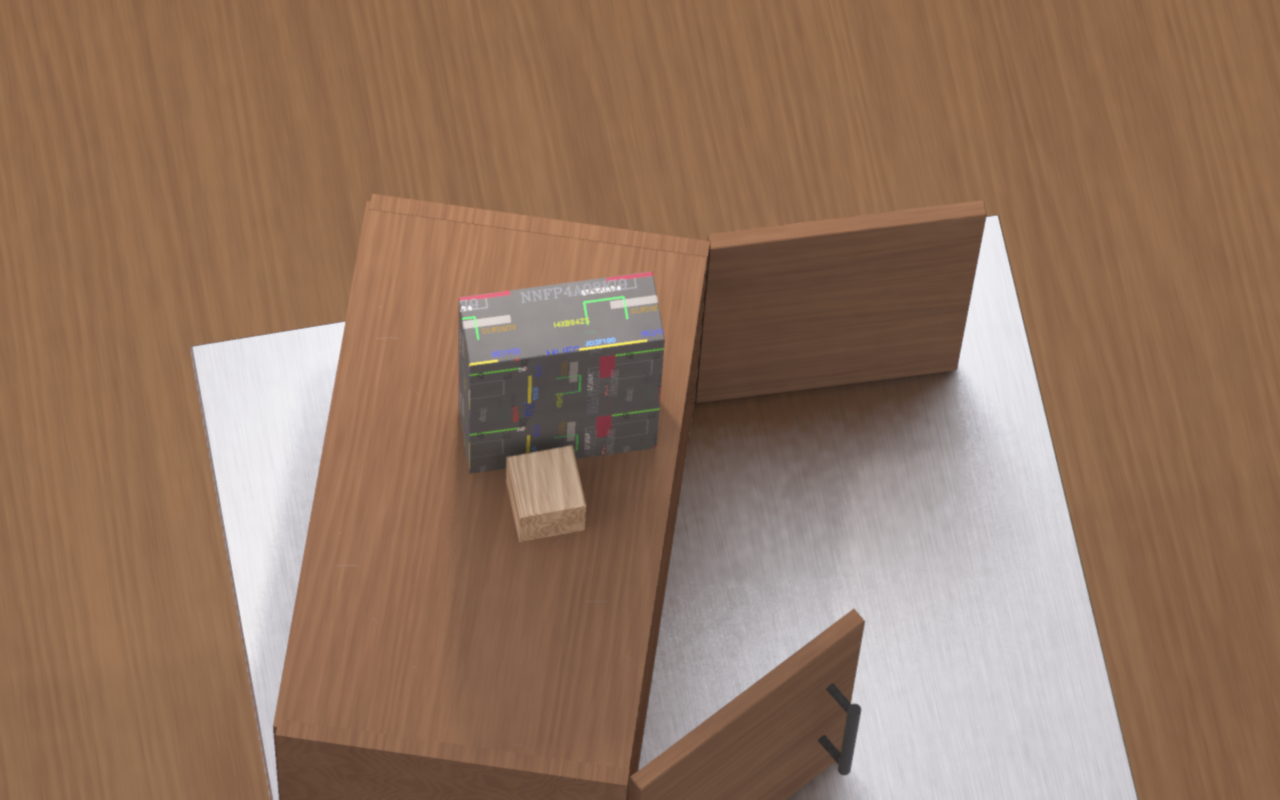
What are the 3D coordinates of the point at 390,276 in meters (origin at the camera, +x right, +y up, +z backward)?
(-0.200, 0.099, -4.707)

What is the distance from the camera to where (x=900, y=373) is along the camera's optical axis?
5015mm

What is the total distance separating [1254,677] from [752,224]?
687 millimetres

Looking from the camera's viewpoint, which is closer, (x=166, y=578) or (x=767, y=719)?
(x=767, y=719)

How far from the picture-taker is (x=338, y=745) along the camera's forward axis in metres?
4.55

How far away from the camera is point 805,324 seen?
489.0cm

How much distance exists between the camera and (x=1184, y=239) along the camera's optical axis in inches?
234.02

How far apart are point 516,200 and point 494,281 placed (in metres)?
1.24

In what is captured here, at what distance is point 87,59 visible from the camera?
599.0cm

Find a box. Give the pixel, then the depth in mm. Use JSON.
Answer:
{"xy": [560, 369], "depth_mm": 4482}

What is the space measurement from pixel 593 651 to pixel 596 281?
0.998 feet

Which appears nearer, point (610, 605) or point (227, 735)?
point (610, 605)

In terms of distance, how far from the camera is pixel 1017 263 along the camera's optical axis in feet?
19.45

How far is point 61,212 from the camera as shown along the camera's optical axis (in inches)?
233.09

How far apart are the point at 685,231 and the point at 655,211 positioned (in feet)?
0.12

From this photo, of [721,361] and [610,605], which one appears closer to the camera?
[610,605]

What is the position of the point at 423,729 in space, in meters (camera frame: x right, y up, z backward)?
(-0.168, -0.255, -4.553)

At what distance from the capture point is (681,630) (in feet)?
16.16
